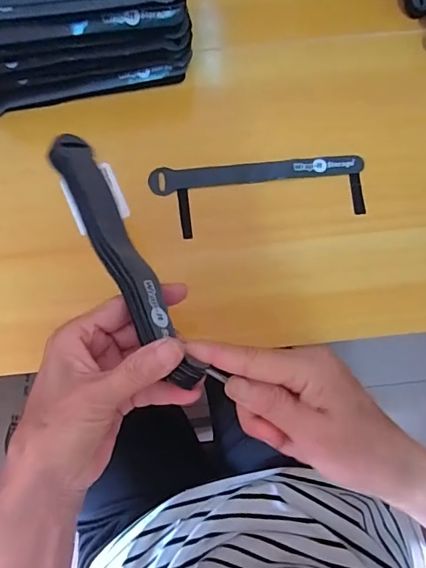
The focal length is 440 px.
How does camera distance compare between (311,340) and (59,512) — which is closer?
(59,512)

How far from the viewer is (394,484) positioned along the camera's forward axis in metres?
0.227

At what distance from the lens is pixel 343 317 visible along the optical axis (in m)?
0.398

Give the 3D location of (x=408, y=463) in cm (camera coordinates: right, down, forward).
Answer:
(10.1, 9.2, 22.7)

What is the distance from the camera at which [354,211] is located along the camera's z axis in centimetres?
40.9

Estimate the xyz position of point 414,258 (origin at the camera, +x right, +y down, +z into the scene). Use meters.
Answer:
(0.186, -0.023, 0.406)

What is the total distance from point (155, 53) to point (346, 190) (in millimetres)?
217

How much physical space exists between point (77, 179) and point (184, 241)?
0.132 meters

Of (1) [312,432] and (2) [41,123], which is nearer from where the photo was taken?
(1) [312,432]

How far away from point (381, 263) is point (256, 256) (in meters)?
0.118

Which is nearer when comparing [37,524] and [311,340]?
[37,524]

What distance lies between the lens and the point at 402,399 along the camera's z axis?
97.5cm

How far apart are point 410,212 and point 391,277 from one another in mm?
65

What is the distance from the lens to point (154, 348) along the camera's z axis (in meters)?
0.238

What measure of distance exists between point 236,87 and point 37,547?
0.417m

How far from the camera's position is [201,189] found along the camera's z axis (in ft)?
1.357

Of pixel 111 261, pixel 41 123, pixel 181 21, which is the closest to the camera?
pixel 111 261

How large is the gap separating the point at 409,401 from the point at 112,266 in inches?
35.37

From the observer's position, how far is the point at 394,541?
42.0 centimetres

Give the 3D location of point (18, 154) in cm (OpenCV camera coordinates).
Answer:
(-19.0, -12.7, 43.0)

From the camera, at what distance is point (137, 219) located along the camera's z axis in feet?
1.332

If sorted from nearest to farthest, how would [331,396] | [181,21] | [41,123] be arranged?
[331,396], [181,21], [41,123]

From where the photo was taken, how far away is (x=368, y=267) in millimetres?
404
